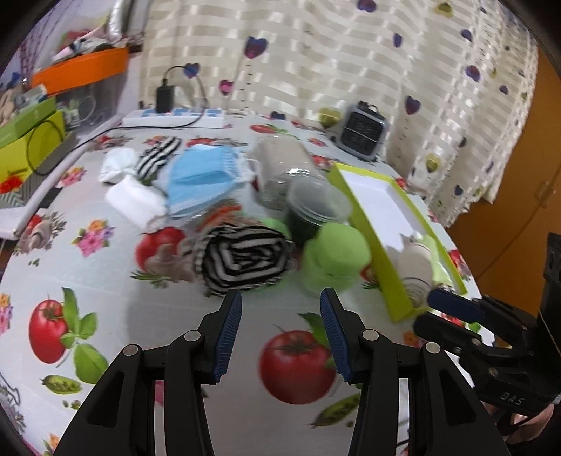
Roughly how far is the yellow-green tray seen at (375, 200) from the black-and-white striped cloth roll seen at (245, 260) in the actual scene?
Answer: Approximately 0.30 metres.
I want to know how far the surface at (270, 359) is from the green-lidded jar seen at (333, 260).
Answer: Approximately 0.10 metres.
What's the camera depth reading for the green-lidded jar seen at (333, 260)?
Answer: Approximately 0.17 metres.
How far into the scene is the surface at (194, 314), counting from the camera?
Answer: Approximately 0.16 metres.
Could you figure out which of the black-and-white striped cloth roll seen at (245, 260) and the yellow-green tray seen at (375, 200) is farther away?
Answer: The yellow-green tray.
